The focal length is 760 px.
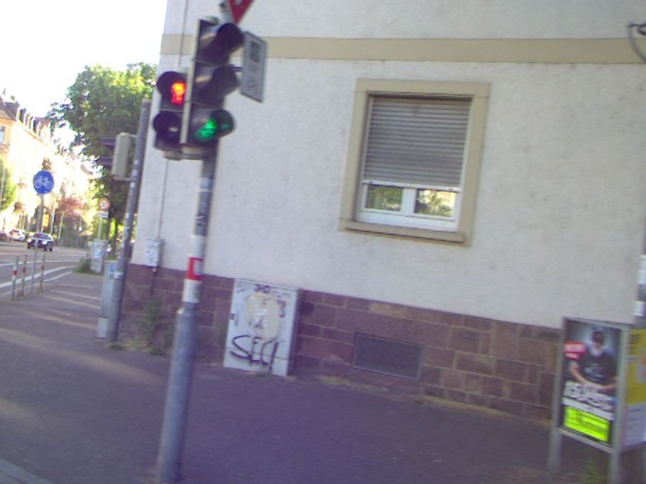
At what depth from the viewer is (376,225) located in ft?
31.6

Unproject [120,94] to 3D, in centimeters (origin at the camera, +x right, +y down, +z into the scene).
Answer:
(-1024, -727, 3746)

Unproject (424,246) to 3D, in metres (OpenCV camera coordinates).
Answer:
(1.12, 0.05, 9.32)

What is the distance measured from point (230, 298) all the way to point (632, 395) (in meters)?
4.92

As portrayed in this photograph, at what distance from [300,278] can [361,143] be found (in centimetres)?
176

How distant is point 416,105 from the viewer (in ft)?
31.5

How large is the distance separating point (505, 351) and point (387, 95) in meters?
3.14

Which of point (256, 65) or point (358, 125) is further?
point (358, 125)

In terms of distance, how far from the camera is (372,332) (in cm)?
932

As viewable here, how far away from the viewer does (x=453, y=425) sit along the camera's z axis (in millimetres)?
8095

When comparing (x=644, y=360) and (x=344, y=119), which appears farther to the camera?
(x=344, y=119)

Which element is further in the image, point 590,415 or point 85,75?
point 85,75

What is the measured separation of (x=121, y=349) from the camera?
9635mm

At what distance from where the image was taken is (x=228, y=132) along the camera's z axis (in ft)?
16.5

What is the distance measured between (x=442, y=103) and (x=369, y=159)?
1043 millimetres

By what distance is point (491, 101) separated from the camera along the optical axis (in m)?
9.22

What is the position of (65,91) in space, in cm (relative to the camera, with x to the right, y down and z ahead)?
(-1610, -915, 4551)

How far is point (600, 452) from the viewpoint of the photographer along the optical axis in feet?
21.3

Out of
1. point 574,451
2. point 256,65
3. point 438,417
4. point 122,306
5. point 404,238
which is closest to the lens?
point 256,65

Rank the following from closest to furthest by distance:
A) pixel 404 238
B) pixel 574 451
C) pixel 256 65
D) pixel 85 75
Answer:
pixel 256 65
pixel 574 451
pixel 404 238
pixel 85 75

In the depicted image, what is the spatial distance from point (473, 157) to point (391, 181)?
37.7 inches

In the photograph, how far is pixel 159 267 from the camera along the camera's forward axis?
388 inches

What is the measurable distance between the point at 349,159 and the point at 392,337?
2126 millimetres
